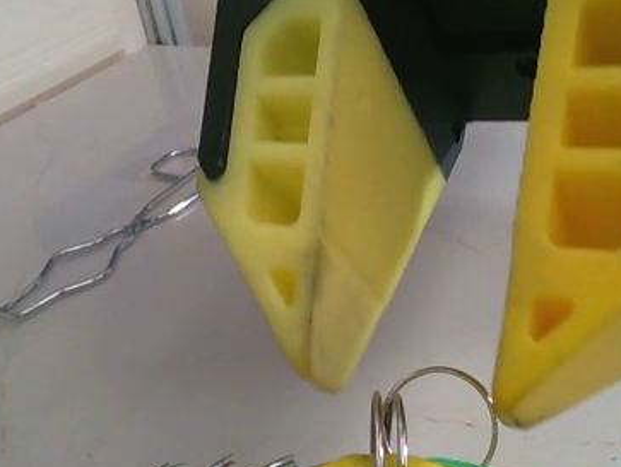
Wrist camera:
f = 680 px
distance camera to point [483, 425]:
11.1 inches.
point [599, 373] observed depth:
3.3 inches.
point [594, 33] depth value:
3.5 inches.
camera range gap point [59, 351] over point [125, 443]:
2.4 inches.
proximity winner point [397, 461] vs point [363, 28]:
Point [397, 461].
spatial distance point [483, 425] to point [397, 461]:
8.3 inches.
